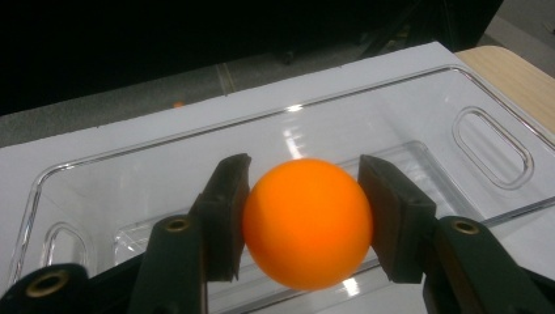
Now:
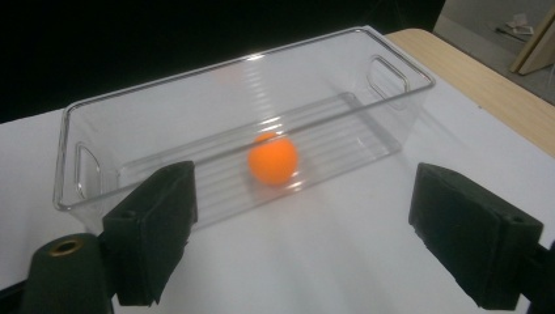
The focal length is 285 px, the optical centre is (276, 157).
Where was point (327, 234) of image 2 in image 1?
out of view
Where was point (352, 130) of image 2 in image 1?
hidden
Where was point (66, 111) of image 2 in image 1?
[36, 183]
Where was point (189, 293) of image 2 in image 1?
out of view
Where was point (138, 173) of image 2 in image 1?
[139, 241]
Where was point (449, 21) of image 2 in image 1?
[500, 20]
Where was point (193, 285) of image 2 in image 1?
out of view
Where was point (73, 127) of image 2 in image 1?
[47, 204]
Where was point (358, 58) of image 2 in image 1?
[442, 104]
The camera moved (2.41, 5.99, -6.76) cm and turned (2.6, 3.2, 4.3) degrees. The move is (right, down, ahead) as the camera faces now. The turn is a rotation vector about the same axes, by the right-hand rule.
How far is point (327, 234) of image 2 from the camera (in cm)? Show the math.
Match in image 1: out of view, so can't triangulate
Depth by eye ≈ 21.2 cm
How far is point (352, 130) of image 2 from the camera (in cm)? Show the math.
Match in image 1: hidden, so can't triangulate
Depth by eye ≈ 20.8 cm
